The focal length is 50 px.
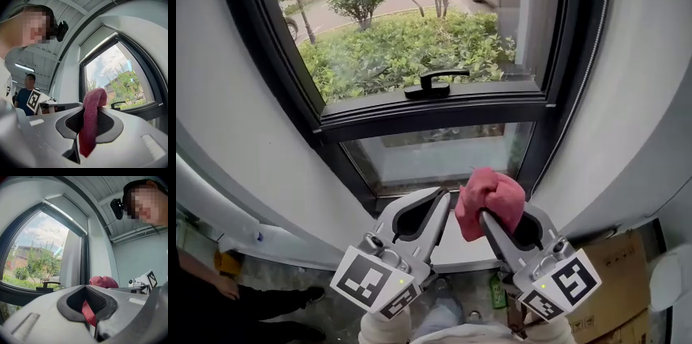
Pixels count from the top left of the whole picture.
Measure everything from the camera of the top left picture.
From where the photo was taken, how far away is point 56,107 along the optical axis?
0.135 meters

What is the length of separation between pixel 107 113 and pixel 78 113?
47 millimetres

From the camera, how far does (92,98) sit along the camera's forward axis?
0.088 m

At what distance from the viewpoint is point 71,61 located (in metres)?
0.767

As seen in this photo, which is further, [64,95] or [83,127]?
[64,95]

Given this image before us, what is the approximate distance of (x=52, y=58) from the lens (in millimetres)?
1646

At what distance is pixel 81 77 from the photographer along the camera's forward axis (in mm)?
744

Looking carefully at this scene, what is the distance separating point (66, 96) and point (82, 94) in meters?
0.203

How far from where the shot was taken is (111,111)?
66mm

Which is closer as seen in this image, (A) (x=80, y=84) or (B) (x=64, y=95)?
(B) (x=64, y=95)

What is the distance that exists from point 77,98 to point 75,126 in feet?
1.839

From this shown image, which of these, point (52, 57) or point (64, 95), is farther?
point (52, 57)

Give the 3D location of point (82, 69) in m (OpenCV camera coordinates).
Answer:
(-0.028, -0.241, 0.805)

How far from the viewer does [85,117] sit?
0.078 m

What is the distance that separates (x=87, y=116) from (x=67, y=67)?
2.304 ft

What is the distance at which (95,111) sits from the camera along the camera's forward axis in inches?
3.07

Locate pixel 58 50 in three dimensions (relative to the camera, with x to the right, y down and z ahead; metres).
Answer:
(-0.964, -1.216, 1.541)
